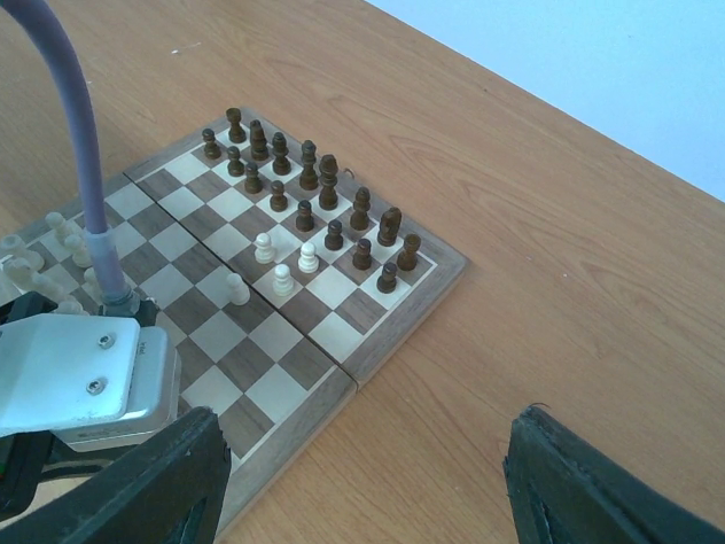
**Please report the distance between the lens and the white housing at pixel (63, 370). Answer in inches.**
~6.6 inches

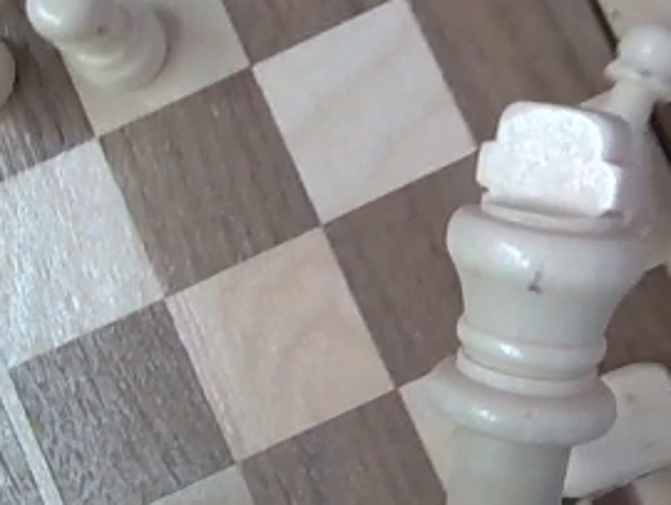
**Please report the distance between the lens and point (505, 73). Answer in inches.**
~6.5 inches

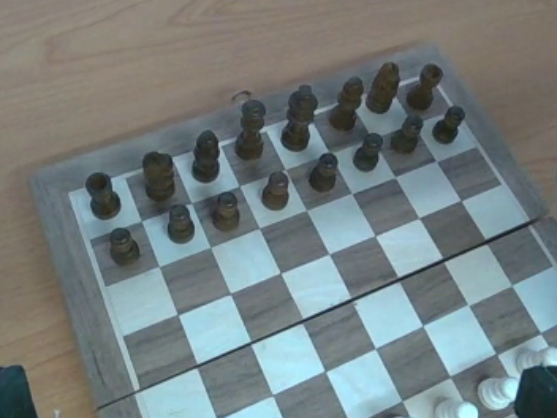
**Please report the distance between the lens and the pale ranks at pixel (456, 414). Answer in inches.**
~12.8 inches

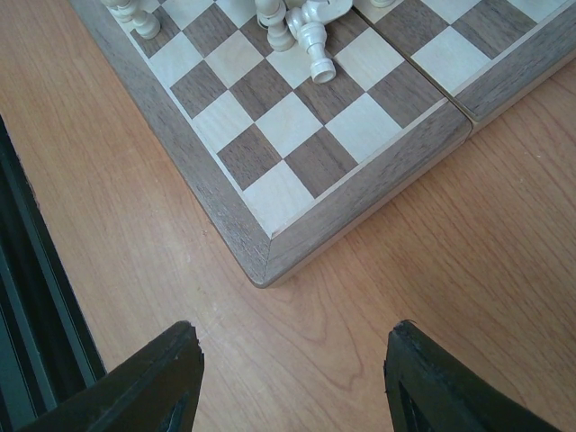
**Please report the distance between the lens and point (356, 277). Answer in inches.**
~8.0 inches

